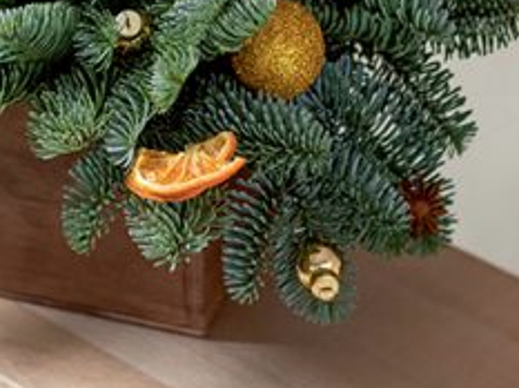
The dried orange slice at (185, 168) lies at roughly 1.5 m from the camera.
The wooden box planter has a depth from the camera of 1.6 m.
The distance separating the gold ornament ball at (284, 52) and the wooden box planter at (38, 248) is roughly 0.2 m.
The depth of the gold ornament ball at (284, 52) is 1.5 m.
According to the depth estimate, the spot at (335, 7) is 1.6 m from the camera.
